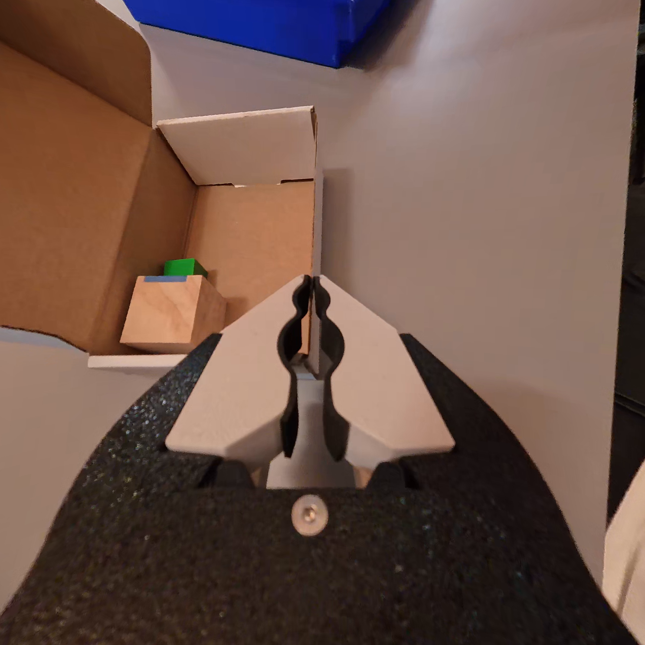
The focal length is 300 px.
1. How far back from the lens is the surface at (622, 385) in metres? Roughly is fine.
0.20 m.
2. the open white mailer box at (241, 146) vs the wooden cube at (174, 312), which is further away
The open white mailer box.
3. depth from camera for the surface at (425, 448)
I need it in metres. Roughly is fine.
0.07 m.
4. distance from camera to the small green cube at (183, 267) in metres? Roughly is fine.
0.19 m.
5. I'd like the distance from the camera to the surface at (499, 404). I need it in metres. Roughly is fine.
0.17 m.
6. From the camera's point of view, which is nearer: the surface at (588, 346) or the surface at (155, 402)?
The surface at (155, 402).
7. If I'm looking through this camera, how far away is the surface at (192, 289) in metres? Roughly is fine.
0.16 m.
